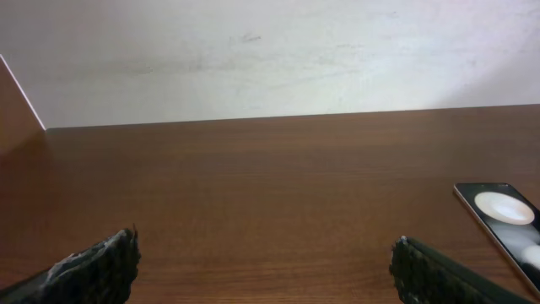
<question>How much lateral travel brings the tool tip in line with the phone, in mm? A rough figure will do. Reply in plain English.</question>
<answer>It's 279 mm right.</answer>
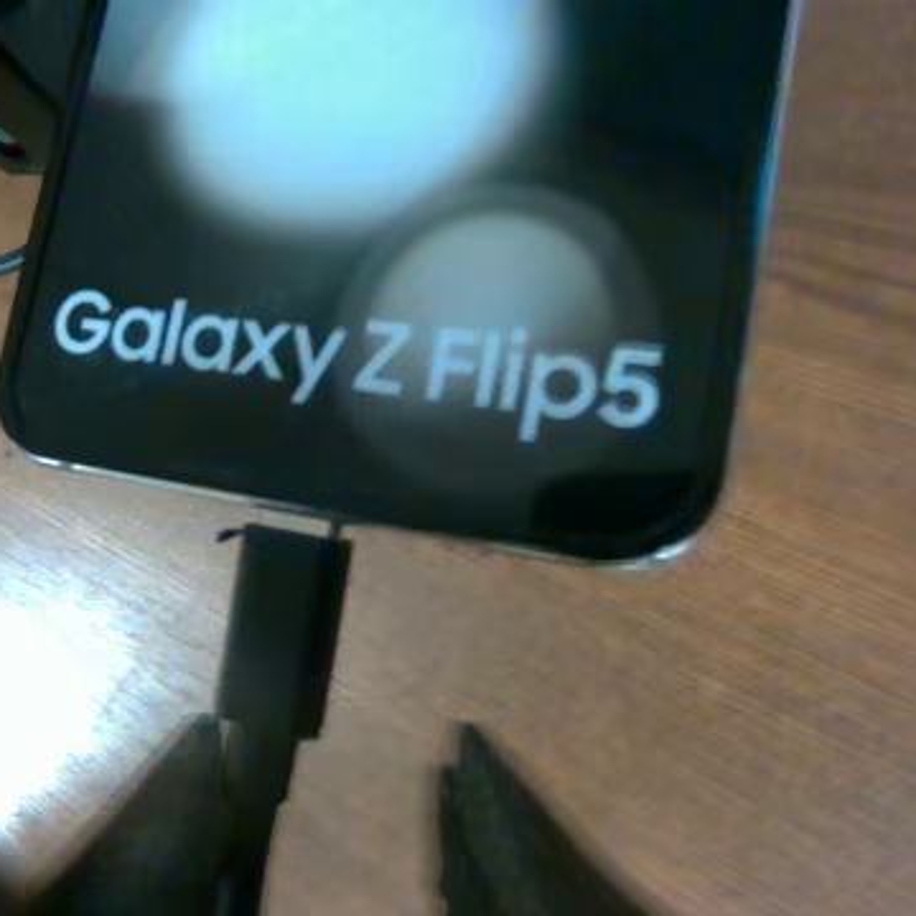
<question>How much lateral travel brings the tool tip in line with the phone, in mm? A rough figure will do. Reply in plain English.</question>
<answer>It's 4 mm right.</answer>
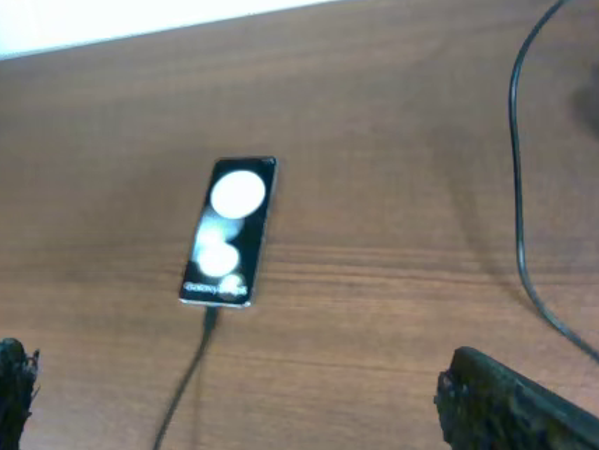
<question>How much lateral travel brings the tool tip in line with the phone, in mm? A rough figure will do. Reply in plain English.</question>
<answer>It's 18 mm left.</answer>
